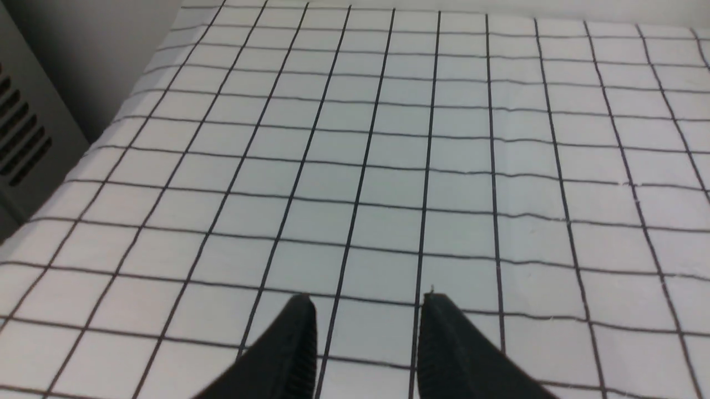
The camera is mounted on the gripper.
> Which of these two is further from the camera: pixel (679, 204), pixel (335, 341)?
Pixel (679, 204)
> How far back from the lens is pixel (304, 193) (inches)?
14.4 in
> how far is pixel (455, 222) from pixel (424, 211) in real life
[inches]
0.9 in
> How far into the scene is pixel (455, 222), counting from the camera (inches)?
13.4 in
> What is the distance between the camera and pixel (424, 211) (inches)?
13.7 in
